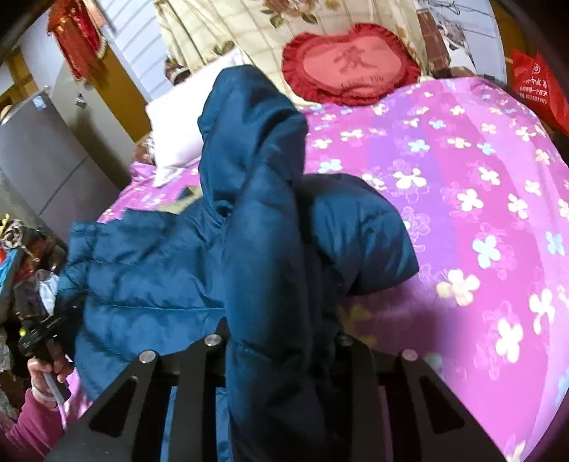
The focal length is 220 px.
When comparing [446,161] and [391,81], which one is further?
[391,81]

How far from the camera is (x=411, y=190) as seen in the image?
8.80 inches

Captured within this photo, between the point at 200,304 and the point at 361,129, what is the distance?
397 millimetres

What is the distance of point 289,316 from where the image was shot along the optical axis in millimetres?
74

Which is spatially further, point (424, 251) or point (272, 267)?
point (424, 251)

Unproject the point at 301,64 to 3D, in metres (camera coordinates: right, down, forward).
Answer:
(0.088, -0.590, 0.537)

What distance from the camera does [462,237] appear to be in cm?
16.1

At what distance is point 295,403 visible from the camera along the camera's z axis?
0.058 metres

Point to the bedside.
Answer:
(474,237)

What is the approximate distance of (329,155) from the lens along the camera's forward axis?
1.092ft

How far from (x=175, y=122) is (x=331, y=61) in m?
0.530

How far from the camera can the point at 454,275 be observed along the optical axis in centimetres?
14.7

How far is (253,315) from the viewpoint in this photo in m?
0.073

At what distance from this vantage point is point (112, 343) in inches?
6.77

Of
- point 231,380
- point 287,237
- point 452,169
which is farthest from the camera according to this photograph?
point 452,169

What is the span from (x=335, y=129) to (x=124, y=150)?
1570 mm

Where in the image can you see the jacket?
(149, 281)

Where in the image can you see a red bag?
(537,92)

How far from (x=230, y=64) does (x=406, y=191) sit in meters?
0.680

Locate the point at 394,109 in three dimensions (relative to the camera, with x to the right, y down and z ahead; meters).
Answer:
(0.292, -0.325, 0.399)

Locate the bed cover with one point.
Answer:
(480, 220)
